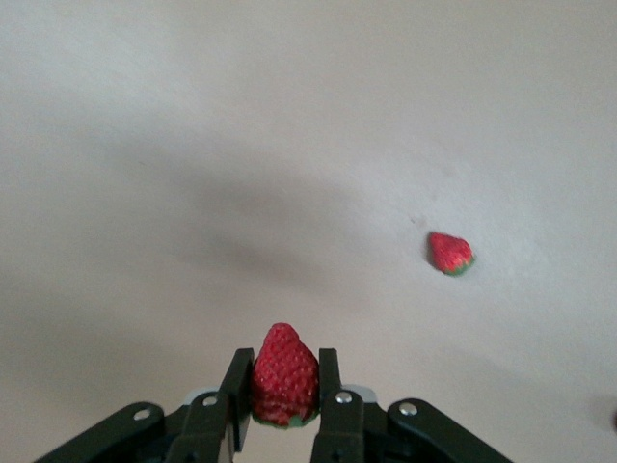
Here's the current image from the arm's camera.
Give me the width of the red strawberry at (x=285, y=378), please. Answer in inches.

1.0in wide.

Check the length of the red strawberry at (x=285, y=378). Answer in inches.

close to 1.6in

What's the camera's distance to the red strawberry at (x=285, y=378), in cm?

It's 13.6cm away.

